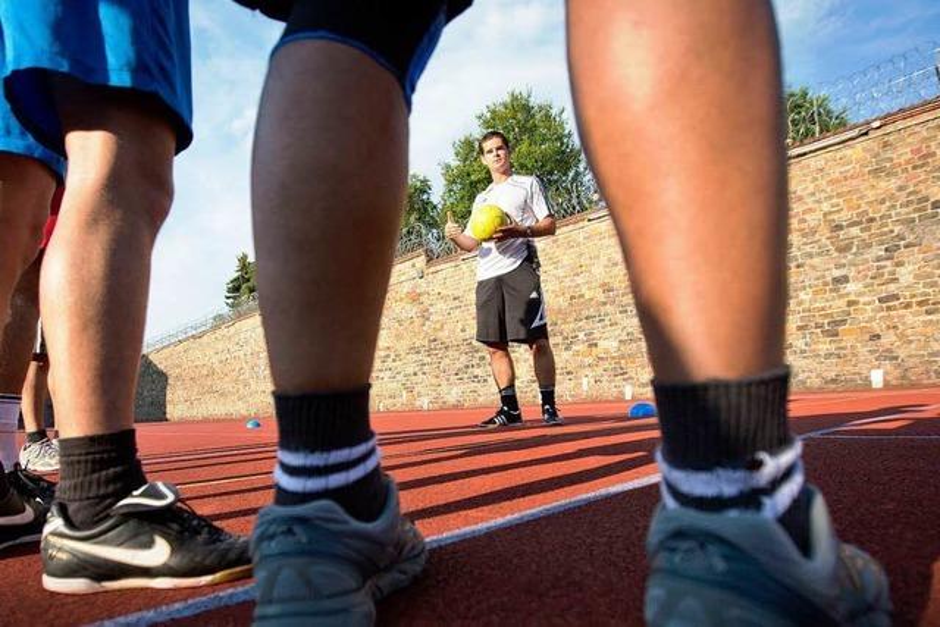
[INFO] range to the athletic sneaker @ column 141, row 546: 1210 millimeters
